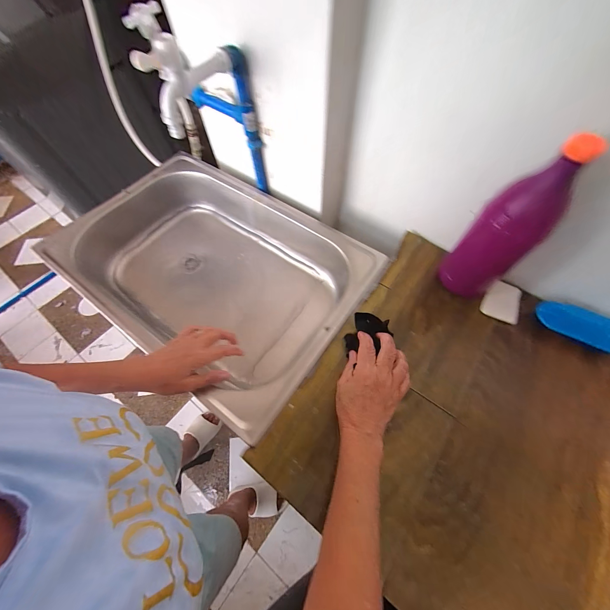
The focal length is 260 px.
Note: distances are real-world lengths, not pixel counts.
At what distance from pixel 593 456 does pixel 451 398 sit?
0.604 feet

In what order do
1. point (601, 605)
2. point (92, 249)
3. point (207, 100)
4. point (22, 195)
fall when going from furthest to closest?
point (22, 195), point (92, 249), point (207, 100), point (601, 605)

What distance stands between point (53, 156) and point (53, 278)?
0.900 meters

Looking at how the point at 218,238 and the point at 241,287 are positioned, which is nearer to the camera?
the point at 241,287

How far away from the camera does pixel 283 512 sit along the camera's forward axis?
987 mm

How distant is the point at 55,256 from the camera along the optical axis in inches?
20.56

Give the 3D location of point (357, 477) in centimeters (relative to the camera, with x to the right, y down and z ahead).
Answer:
(5.9, 19.4, 29.0)

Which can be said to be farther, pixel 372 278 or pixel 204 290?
pixel 204 290

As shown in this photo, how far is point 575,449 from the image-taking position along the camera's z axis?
34.9cm

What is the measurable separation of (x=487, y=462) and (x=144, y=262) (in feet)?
2.535

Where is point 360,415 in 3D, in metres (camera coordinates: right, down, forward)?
(0.070, 0.140, 0.328)

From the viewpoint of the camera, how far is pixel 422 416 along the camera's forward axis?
371 millimetres

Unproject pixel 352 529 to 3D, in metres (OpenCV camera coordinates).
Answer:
(0.048, 0.228, 0.263)

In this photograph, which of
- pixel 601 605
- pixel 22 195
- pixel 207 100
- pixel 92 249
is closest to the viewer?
pixel 601 605

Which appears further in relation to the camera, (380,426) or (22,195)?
(22,195)

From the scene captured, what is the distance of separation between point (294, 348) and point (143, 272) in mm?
416

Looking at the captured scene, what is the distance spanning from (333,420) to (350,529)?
4.90 inches

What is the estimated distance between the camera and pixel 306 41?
0.975 feet

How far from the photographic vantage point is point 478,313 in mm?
443

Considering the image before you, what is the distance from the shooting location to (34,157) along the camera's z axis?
0.755 m

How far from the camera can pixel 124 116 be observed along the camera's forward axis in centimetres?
79.6

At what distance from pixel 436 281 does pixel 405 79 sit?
0.323m

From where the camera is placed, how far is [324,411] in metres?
0.377
